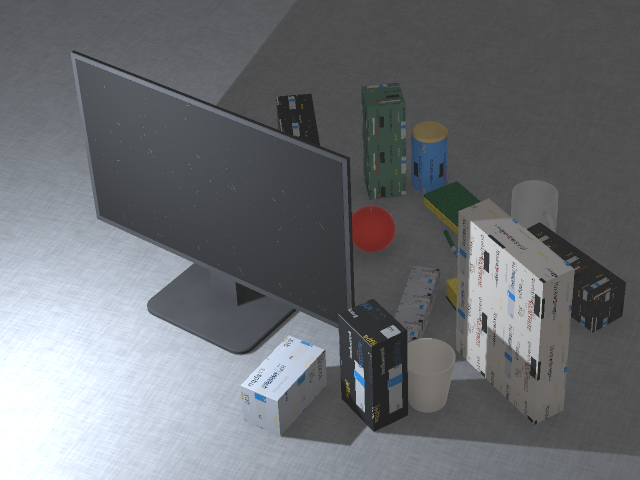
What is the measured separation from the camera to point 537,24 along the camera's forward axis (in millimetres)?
3323

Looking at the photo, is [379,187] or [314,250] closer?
[314,250]

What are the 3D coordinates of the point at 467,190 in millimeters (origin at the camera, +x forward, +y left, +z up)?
(2827, -267, 90)

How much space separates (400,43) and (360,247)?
724 mm

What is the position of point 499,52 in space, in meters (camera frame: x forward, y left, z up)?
(3.241, -0.372, 0.389)

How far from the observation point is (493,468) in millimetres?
2322

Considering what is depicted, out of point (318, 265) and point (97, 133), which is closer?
point (318, 265)

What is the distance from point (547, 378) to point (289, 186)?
48.3 centimetres

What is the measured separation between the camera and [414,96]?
3122mm

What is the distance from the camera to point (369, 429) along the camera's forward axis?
2396mm

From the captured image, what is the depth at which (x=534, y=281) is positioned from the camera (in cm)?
223.4

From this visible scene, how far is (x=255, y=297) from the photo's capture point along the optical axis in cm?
263.7

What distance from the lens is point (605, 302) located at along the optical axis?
8.284 feet

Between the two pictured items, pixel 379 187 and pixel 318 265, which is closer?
pixel 318 265

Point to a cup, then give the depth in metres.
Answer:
[429, 373], 2.450 metres

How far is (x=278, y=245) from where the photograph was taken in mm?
2450

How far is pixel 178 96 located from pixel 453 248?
0.600m

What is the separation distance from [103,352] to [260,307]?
0.271 m
